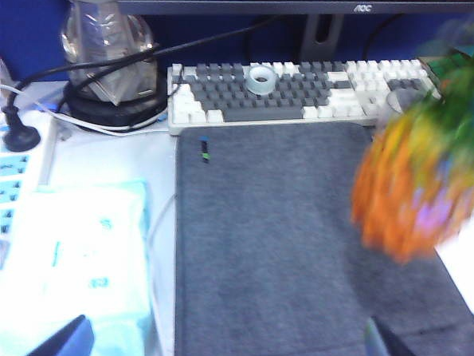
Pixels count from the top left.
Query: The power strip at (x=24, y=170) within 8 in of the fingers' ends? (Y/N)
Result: N
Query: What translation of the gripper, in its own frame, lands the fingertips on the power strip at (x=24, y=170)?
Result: left by 10.3 in, down by 4.5 in and forward by 11.6 in
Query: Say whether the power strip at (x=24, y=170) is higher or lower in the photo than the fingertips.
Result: higher
